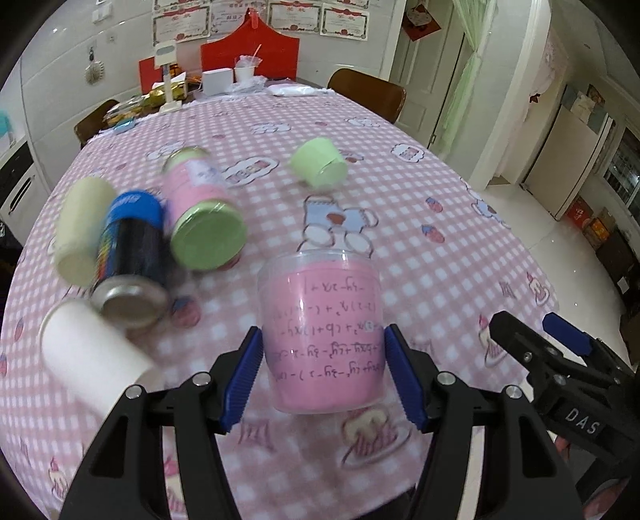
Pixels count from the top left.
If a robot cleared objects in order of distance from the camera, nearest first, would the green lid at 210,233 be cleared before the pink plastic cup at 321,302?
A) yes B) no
B

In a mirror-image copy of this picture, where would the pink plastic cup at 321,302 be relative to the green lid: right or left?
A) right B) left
B

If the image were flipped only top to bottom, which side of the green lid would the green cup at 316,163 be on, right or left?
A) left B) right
B

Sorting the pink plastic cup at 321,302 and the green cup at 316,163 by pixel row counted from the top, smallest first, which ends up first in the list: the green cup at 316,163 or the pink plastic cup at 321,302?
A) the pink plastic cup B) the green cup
B

